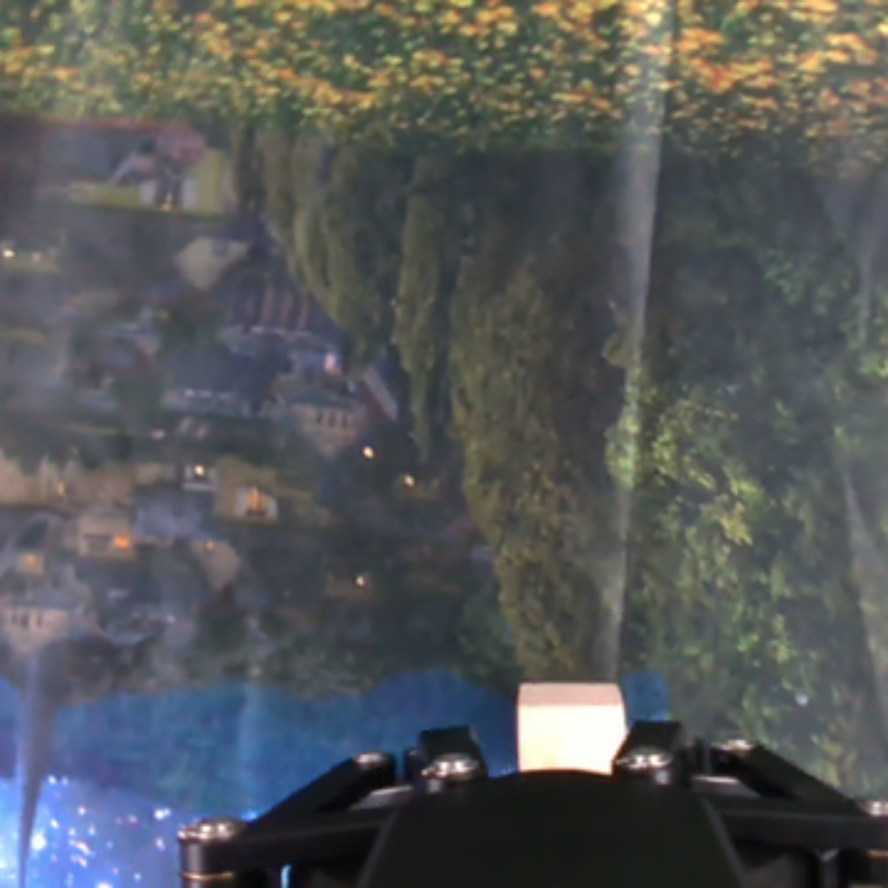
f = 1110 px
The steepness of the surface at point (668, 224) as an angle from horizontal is 0°.
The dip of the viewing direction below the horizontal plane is 85°.
